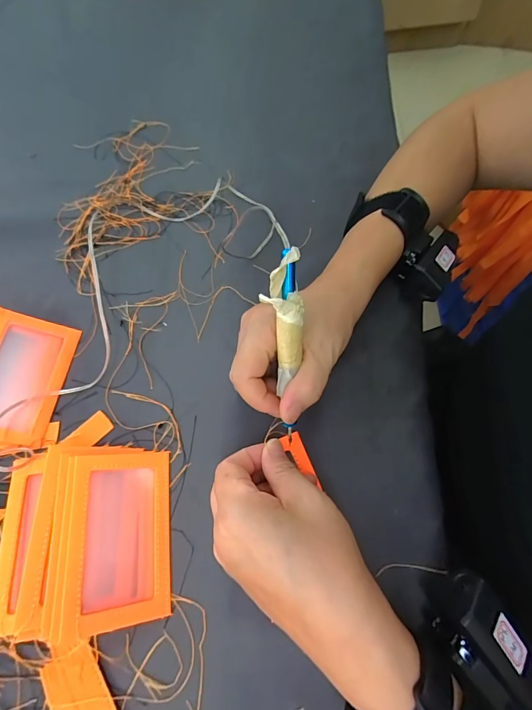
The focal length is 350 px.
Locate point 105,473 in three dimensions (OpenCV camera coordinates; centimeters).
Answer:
(-11.3, 8.3, 24.9)

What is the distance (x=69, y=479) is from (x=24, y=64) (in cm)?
76.7

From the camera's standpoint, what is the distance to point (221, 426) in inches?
11.14

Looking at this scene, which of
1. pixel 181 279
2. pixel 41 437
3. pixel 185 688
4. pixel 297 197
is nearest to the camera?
pixel 185 688

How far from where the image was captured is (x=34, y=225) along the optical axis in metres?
0.376

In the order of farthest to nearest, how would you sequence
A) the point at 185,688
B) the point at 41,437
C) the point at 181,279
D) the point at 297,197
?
the point at 297,197 > the point at 181,279 > the point at 41,437 > the point at 185,688

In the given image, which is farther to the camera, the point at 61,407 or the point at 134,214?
the point at 134,214

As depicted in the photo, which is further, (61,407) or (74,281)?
(74,281)

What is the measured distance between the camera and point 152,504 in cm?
25.7

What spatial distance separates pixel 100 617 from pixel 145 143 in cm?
46.5

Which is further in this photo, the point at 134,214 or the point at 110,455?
the point at 134,214

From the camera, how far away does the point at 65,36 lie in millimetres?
582

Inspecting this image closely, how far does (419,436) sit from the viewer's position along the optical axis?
265 millimetres

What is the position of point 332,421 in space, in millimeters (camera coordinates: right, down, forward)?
(53, 53, 280)

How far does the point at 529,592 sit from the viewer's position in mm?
265

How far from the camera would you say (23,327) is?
11.89 inches

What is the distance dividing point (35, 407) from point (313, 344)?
22.9cm

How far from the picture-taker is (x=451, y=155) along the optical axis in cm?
29.4

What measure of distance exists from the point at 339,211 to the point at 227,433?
0.250 m

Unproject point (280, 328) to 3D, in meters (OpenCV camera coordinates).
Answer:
(0.009, -0.017, 0.226)

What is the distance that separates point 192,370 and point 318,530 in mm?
168

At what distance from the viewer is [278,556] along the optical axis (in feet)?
0.593

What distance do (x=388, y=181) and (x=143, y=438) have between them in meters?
0.297
